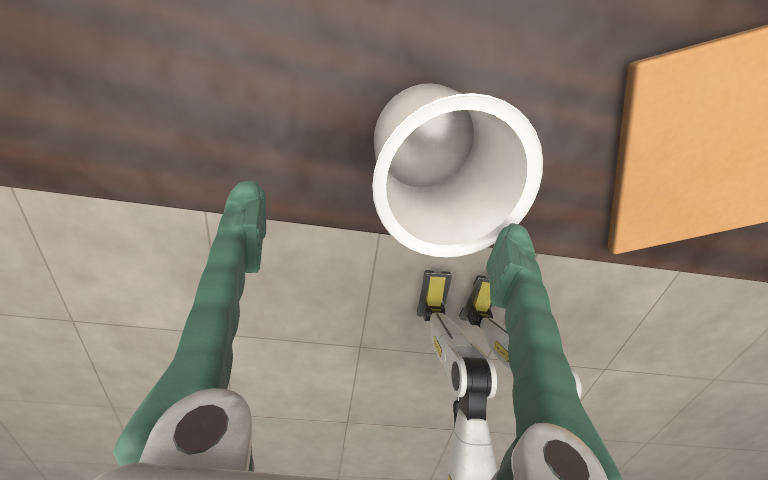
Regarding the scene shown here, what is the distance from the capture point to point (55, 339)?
1.365 meters

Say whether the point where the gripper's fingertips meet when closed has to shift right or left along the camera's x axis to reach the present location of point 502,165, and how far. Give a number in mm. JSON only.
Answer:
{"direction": "right", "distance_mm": 73}

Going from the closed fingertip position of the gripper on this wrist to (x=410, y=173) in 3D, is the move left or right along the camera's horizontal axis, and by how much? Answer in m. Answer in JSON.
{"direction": "right", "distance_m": 0.022}

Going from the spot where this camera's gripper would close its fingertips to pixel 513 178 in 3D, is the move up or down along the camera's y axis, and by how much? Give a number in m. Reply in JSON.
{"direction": "up", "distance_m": 0.029}

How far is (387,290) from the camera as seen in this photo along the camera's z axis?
1.267 meters

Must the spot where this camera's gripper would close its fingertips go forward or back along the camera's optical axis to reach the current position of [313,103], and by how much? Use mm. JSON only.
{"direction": "forward", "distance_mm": 55}

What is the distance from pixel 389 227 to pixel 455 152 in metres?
0.110

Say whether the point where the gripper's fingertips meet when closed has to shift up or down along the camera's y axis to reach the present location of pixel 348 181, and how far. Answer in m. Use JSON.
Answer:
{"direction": "up", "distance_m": 0.042}

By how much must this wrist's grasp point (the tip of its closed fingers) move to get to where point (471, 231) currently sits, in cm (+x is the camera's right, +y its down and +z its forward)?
(5.3, 0.1, 1.5)

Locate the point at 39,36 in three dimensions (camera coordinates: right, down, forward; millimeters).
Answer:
(-225, -133, 207)

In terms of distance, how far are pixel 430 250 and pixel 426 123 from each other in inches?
4.17

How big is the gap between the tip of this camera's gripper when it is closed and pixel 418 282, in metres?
1.096

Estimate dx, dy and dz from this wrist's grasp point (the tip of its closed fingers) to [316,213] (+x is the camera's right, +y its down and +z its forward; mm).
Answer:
(-58, -17, 99)

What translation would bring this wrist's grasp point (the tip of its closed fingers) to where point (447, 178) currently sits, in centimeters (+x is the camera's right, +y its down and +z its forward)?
(5.2, -4.4, 8.2)

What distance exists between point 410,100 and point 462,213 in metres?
0.078

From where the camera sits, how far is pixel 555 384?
90mm

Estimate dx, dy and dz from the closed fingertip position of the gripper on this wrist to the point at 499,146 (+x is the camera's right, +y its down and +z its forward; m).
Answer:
(0.072, -0.051, 0.018)

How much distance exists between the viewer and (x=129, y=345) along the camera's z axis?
139.3 cm

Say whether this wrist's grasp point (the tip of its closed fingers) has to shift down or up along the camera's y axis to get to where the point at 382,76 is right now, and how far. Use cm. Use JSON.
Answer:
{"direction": "up", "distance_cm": 10.9}

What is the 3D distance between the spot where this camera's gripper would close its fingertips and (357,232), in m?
0.959
